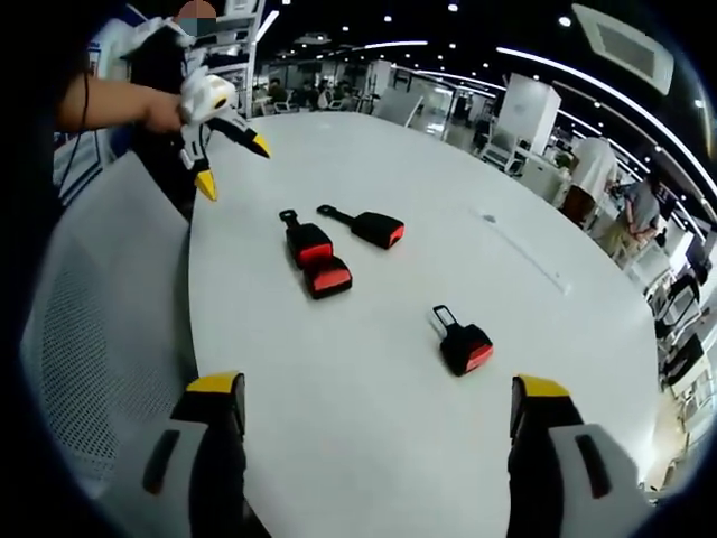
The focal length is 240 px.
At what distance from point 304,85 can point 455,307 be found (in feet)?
18.11

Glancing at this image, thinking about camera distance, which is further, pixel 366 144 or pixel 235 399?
pixel 366 144

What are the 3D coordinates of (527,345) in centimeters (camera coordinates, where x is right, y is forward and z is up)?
(22.0, 26.2, -9.7)

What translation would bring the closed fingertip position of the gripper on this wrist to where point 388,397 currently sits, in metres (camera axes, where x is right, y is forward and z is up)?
(0.016, 0.078, -0.054)

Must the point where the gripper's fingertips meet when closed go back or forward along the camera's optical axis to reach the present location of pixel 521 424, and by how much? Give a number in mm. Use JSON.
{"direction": "back", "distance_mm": 61}

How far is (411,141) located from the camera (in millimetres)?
963

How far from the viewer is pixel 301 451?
0.512ft

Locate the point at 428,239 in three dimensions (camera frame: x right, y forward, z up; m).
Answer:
(0.106, 0.394, 0.062)

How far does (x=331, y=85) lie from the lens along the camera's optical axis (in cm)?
394.4

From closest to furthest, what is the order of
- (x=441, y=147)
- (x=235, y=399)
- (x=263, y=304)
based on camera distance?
1. (x=235, y=399)
2. (x=263, y=304)
3. (x=441, y=147)

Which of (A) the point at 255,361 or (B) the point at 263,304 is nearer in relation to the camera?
(A) the point at 255,361

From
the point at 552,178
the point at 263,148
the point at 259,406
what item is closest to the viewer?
the point at 259,406

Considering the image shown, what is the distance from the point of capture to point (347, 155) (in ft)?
2.20

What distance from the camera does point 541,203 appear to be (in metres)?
0.73

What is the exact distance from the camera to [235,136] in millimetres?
275

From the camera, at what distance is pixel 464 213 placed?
19.49 inches

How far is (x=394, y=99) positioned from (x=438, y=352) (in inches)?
76.15

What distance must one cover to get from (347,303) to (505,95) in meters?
5.52

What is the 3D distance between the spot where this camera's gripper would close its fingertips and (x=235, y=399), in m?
0.08

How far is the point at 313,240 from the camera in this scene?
302 mm

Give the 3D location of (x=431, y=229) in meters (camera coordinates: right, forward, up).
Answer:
(0.120, 0.421, 0.085)

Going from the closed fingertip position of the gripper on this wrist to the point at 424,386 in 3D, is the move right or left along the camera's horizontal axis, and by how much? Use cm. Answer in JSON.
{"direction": "right", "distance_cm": 5.3}

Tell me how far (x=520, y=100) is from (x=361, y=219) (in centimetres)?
529.1

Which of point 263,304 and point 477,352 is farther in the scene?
point 263,304

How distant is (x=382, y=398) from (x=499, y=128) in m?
3.51

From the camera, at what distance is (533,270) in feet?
1.27

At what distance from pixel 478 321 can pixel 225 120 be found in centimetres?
47.0
